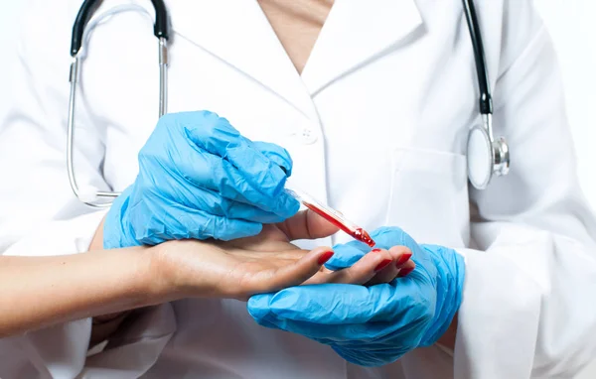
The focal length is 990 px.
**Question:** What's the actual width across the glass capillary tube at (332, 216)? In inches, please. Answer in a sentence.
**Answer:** The real-world width of the glass capillary tube at (332, 216) is close to 0.3 in.

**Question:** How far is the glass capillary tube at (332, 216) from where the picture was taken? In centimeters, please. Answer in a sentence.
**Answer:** Measured from the camera, the glass capillary tube at (332, 216) is 66.5 cm away.

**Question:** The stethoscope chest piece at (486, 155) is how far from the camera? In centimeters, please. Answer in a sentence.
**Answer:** The stethoscope chest piece at (486, 155) is at a depth of 75.6 cm.

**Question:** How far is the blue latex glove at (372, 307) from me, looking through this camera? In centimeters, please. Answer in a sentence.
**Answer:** The distance from the camera to the blue latex glove at (372, 307) is 62.7 cm.

